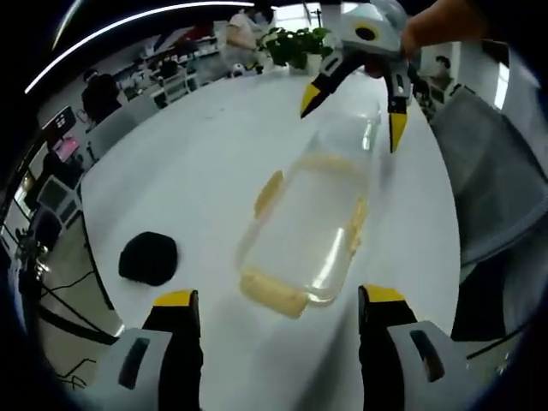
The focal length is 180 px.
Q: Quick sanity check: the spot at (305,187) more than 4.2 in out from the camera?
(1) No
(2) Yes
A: (2) Yes
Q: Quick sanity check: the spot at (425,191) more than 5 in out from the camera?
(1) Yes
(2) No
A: (1) Yes
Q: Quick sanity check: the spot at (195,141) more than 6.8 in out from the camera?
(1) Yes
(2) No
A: (1) Yes
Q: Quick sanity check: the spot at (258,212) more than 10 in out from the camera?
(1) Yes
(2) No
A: (2) No
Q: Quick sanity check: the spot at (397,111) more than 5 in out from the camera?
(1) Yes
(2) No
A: (1) Yes
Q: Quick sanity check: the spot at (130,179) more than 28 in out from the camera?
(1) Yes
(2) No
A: (2) No
